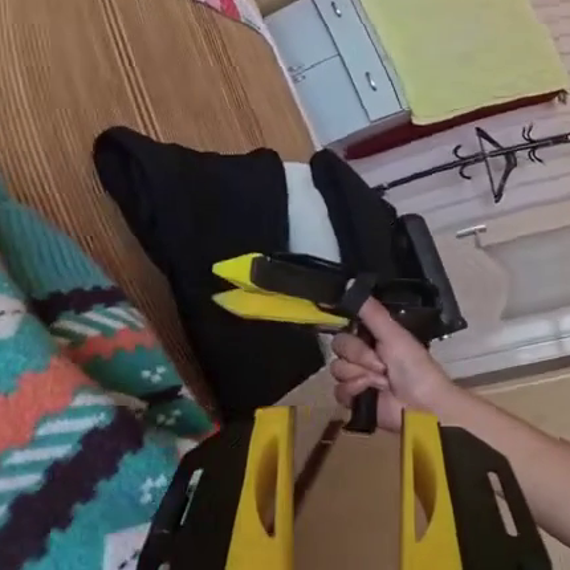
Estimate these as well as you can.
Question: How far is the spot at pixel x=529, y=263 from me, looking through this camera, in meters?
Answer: Approximately 2.011m.

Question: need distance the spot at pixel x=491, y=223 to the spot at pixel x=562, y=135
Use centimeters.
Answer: Approximately 69.1cm.

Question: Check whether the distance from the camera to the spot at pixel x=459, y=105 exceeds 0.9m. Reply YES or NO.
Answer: YES.

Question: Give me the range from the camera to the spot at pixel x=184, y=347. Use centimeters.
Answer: Approximately 44.0cm.

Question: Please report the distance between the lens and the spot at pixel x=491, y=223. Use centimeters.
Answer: Approximately 207.2cm.

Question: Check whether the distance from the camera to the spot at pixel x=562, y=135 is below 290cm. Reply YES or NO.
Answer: YES.

